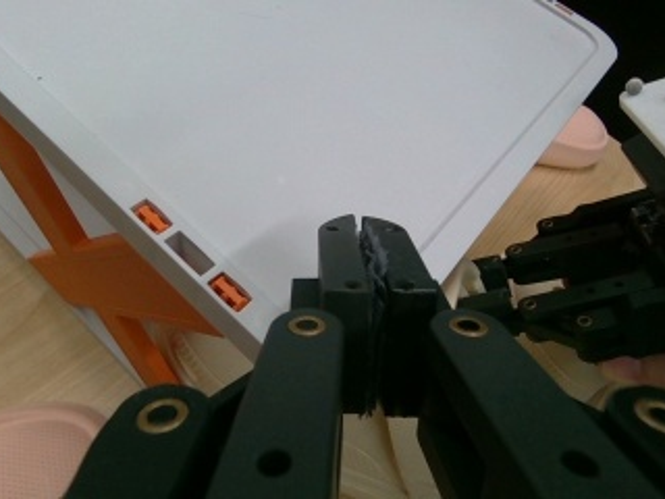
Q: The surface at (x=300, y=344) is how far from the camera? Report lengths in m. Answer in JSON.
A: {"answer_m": 0.068}
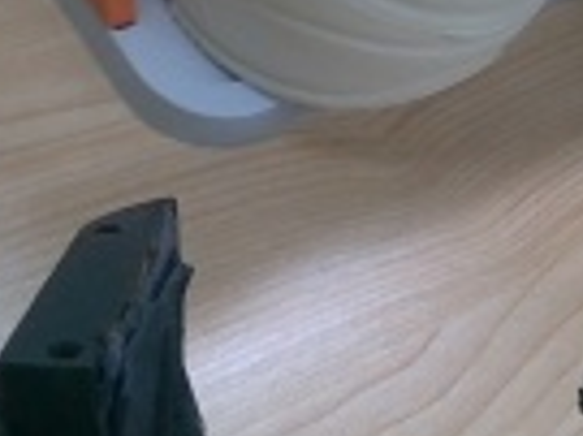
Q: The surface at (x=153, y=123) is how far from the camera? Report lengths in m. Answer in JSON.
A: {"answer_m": 0.211}
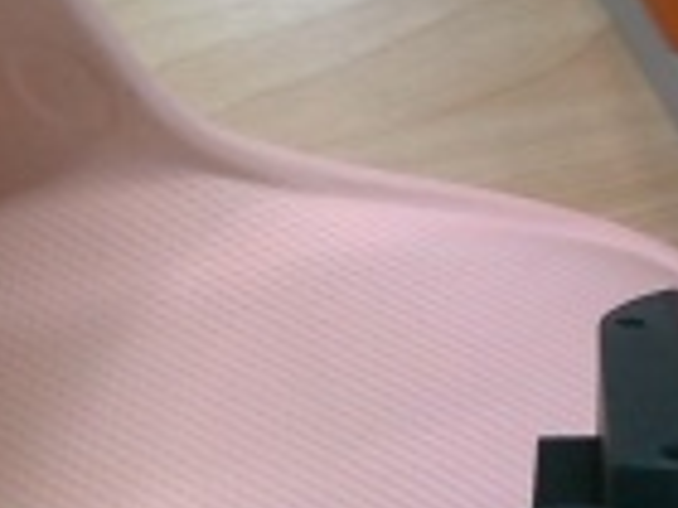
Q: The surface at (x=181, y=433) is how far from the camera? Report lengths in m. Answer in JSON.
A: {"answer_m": 0.183}
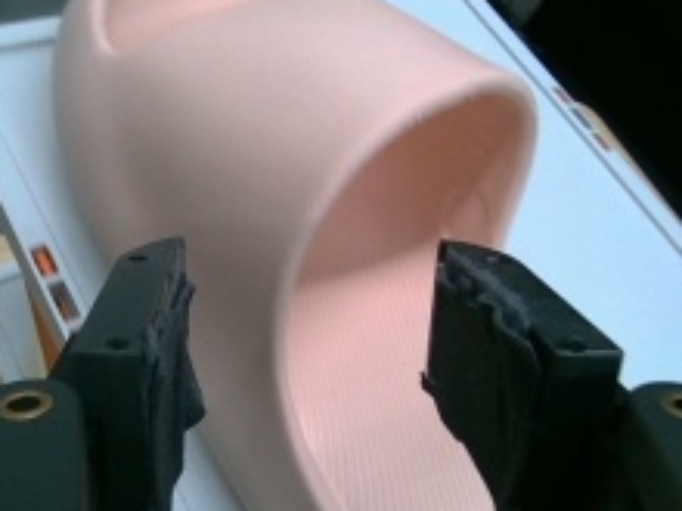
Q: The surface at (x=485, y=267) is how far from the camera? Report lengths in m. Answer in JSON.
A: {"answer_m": 0.099}
